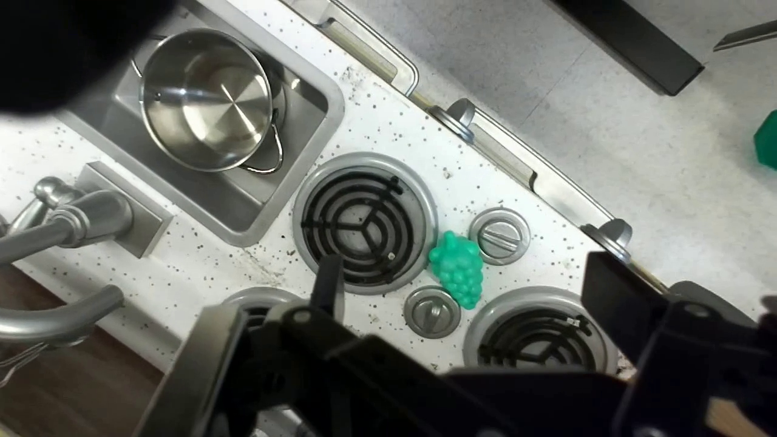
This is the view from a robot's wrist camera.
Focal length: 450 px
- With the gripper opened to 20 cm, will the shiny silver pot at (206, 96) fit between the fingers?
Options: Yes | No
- Yes
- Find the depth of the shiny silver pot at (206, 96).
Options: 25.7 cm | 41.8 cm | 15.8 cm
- 41.8 cm
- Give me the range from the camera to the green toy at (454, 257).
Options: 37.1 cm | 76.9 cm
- 37.1 cm
